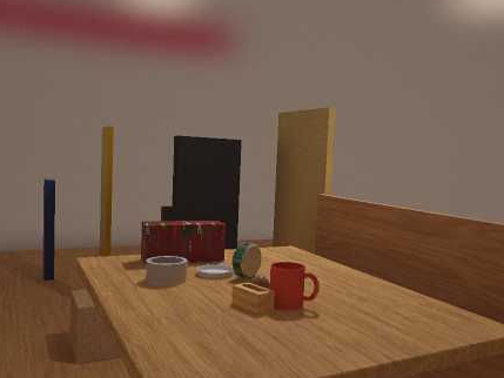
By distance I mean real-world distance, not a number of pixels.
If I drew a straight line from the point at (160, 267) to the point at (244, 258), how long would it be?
approximately 19.5 centimetres
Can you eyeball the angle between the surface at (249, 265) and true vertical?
approximately 0°
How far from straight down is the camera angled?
approximately 86°
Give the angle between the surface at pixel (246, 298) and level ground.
approximately 89°
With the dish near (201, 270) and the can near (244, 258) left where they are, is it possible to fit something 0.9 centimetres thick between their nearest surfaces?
yes
